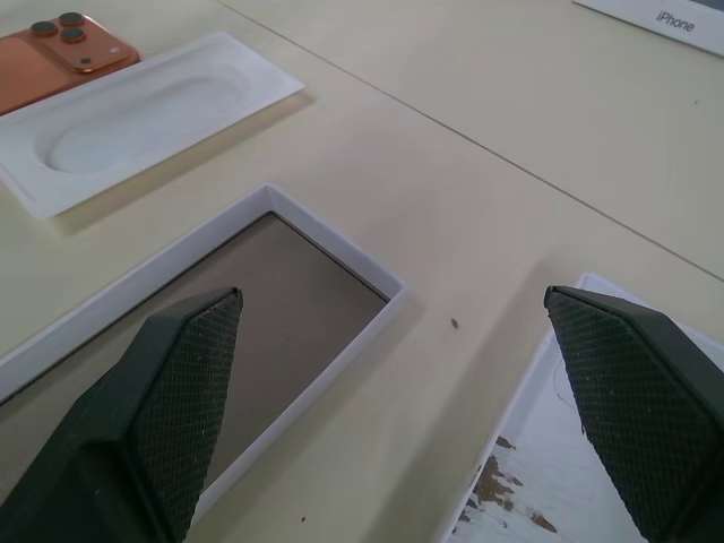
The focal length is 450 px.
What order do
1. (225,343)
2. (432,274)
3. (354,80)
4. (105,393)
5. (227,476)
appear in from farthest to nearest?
1. (354,80)
2. (432,274)
3. (227,476)
4. (225,343)
5. (105,393)

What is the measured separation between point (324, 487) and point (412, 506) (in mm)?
34

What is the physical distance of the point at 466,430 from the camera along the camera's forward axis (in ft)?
0.60

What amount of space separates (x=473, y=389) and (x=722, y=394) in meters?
0.14

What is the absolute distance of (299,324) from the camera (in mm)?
203

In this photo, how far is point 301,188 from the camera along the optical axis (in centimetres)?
25.0

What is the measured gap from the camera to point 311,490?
16.6cm

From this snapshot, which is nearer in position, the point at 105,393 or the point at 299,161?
the point at 105,393

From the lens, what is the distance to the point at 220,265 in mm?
218

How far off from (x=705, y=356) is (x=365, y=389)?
13.7 centimetres

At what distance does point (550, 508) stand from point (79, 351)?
201 millimetres

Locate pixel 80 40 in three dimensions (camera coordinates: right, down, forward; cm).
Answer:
(-19.2, -16.1, 30.7)

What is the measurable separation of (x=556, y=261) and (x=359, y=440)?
141mm

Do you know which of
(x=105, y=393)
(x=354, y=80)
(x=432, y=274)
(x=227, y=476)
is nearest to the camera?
(x=105, y=393)

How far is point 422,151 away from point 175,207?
0.15 metres

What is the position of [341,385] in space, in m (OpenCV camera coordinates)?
(-0.006, 0.048, 0.190)

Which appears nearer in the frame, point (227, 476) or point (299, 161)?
point (227, 476)

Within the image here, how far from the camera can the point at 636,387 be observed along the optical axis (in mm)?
71

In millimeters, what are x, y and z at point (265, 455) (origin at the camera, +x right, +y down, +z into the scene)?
(-35, 70, 170)

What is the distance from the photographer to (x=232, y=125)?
0.28 m

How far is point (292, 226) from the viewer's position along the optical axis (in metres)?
0.23

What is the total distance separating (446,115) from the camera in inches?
11.78

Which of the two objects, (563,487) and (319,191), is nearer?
(563,487)
